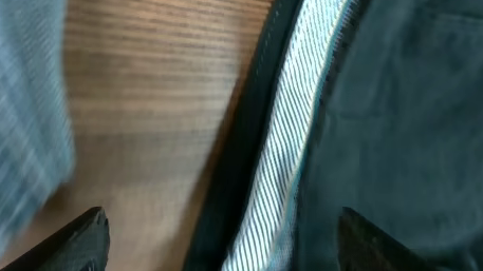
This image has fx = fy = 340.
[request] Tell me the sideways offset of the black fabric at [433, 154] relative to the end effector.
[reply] right 12.4 centimetres
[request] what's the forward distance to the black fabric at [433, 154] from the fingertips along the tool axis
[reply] roughly 9.7 centimetres
